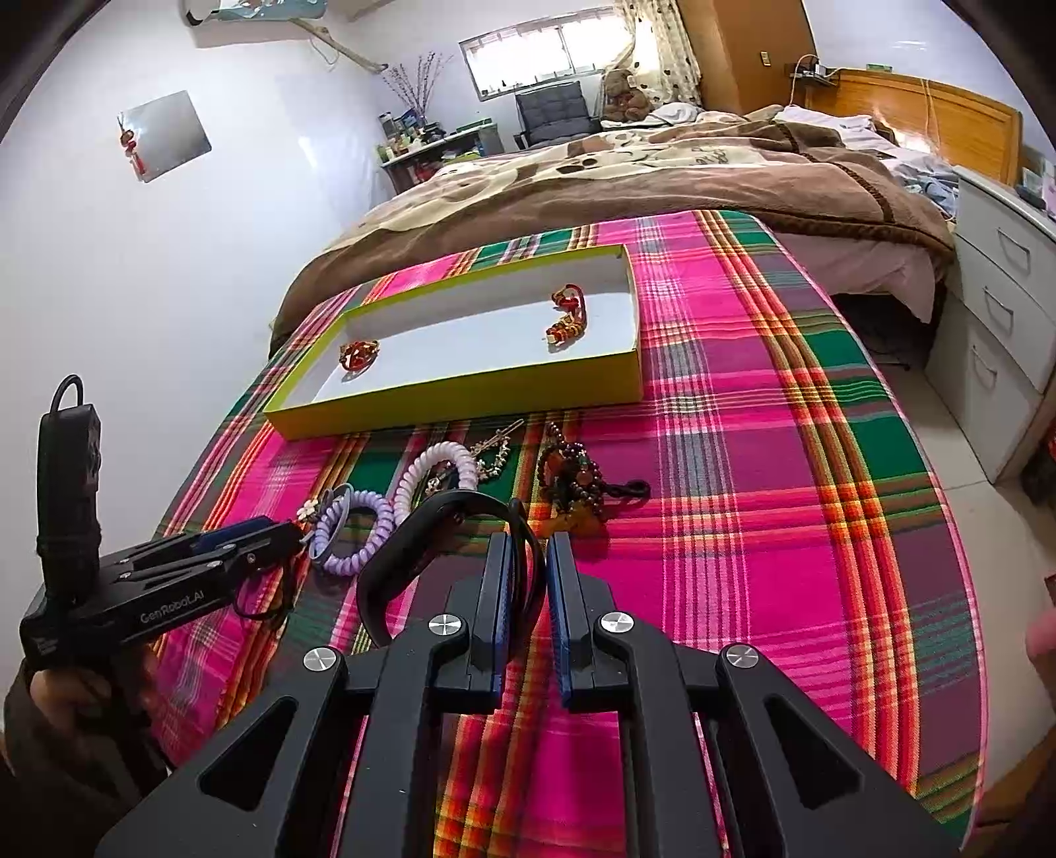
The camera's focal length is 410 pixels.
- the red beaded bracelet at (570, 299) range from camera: 0.286 metres
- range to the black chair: 2.027 metres
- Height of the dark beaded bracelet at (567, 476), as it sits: 0.026 metres
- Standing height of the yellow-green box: 0.034 metres
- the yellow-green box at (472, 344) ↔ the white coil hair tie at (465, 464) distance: 0.136 metres
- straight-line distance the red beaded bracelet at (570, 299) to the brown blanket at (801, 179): 0.742 metres
